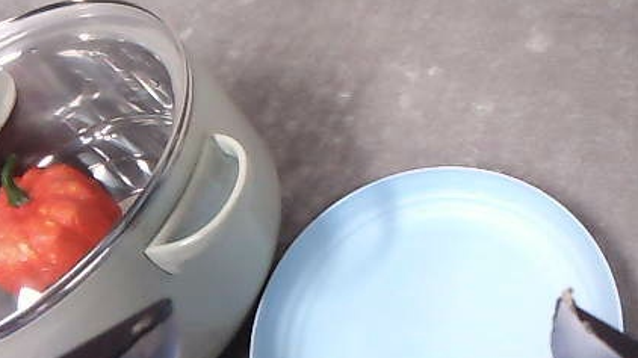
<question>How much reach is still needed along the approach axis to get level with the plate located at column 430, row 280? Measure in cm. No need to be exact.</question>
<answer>24cm</answer>
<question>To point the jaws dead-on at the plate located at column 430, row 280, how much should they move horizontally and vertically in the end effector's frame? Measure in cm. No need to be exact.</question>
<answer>4cm to the right / 12cm down</answer>
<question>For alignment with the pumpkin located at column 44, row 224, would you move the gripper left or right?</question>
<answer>left</answer>
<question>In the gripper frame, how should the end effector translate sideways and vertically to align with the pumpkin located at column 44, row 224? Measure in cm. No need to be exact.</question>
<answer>18cm to the left / 8cm down</answer>
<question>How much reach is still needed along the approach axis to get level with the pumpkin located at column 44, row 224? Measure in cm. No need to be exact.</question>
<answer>23cm</answer>
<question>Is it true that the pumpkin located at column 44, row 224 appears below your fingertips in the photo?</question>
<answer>no</answer>
